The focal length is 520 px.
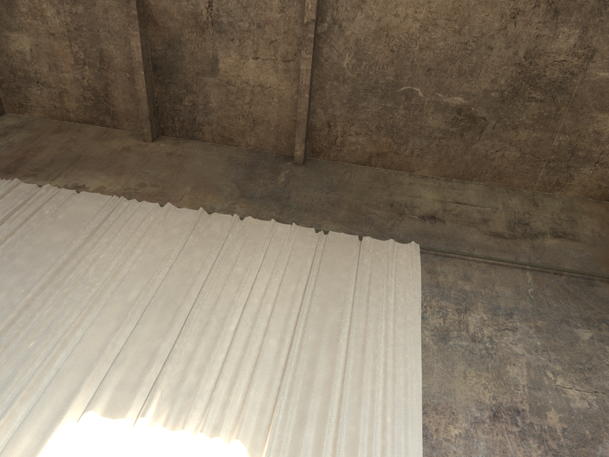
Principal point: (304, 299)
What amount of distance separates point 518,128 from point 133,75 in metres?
7.57

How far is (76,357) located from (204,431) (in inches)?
72.7

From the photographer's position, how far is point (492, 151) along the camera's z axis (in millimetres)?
10229

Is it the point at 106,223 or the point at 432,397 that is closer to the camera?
the point at 432,397

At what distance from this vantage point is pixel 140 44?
31.6ft

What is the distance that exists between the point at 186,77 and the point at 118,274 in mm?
4970

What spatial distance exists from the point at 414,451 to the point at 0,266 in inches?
236

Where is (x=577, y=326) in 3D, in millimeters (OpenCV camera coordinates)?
(3917, 390, 7508)

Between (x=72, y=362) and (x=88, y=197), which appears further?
(x=88, y=197)

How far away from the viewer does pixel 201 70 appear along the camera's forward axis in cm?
1014

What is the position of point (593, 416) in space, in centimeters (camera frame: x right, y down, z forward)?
(346, 141, 626)

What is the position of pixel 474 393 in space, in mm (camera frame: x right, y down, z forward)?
(2076, 1146, 6390)

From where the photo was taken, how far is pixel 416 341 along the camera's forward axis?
679 centimetres

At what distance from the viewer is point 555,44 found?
8903 millimetres

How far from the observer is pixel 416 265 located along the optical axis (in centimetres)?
803

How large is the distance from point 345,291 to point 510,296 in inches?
102

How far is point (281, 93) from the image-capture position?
33.4 feet

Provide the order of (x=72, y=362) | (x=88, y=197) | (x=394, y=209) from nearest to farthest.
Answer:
1. (x=72, y=362)
2. (x=88, y=197)
3. (x=394, y=209)

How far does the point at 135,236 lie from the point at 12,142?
178 inches

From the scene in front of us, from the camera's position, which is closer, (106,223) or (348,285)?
(348,285)

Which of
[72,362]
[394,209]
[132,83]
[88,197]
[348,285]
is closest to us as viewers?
[72,362]

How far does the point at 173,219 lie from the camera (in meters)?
8.46

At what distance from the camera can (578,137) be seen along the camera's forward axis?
980 centimetres
